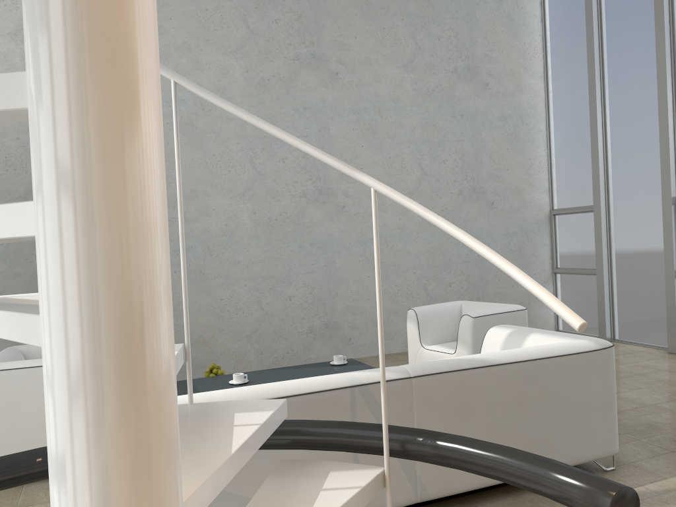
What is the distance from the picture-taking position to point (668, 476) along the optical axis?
10.1 feet

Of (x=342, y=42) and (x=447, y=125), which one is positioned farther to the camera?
(x=447, y=125)

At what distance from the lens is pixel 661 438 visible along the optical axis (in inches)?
143

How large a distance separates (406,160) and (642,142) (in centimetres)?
259

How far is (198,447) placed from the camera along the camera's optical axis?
150cm

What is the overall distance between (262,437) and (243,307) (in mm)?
4566

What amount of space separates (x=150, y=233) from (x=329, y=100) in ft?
19.4

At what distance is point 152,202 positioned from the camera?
2.98 ft

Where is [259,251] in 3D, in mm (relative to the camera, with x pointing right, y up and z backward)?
(-834, 25, -6241)

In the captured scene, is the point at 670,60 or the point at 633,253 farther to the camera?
the point at 633,253

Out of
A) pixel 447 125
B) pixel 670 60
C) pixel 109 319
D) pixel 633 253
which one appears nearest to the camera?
pixel 109 319

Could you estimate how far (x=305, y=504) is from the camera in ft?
5.22

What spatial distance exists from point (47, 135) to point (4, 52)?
17.9 ft

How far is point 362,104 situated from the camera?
6.71 m

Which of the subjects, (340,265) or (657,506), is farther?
(340,265)

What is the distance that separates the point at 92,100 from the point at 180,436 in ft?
3.43

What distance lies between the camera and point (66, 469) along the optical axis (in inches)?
33.9

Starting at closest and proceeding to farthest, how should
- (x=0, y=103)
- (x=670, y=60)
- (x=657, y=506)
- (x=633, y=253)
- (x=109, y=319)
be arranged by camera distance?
(x=109, y=319)
(x=0, y=103)
(x=657, y=506)
(x=670, y=60)
(x=633, y=253)

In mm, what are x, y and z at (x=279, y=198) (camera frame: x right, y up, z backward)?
(-631, 596, -6328)

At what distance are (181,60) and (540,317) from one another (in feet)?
17.6

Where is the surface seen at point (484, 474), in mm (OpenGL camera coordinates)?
(421, -638, -1687)

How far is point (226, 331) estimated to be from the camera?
6104 millimetres

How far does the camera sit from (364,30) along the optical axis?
6719 millimetres
